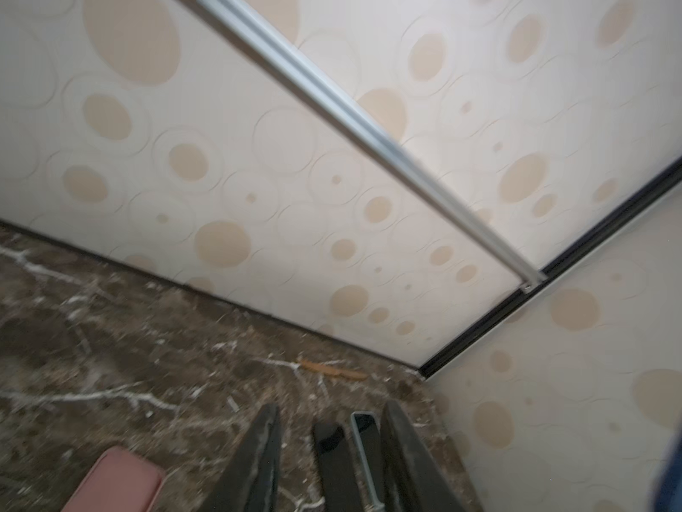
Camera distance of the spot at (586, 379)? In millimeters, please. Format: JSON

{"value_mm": 687}

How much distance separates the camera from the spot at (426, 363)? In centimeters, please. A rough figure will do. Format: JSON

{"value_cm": 98}

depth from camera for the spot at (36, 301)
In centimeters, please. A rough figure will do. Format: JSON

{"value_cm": 36}

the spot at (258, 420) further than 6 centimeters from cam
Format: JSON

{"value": true}

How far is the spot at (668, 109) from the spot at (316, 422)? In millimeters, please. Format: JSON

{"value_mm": 897}

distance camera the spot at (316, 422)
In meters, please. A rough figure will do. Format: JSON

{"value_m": 0.53}

